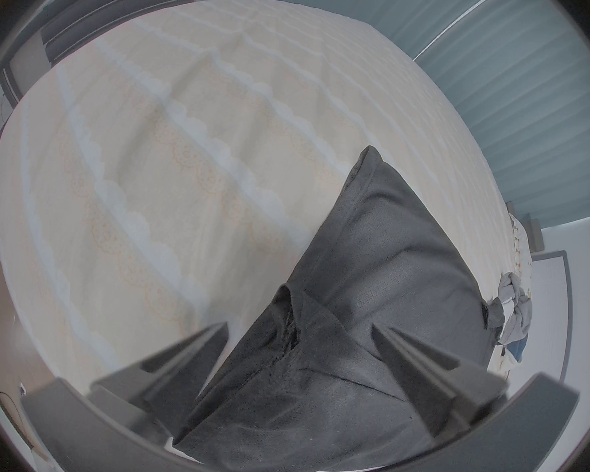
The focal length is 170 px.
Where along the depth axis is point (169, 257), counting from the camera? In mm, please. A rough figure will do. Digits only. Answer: 91
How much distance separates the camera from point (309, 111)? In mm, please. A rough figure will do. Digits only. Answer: 151
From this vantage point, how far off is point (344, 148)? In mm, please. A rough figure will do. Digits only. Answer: 157
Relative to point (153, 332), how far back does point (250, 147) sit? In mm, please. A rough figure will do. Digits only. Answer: 45
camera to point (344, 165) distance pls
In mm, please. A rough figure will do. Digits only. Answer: 151
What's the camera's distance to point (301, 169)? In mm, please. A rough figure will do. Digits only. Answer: 134
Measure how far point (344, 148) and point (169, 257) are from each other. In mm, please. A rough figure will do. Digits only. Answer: 172
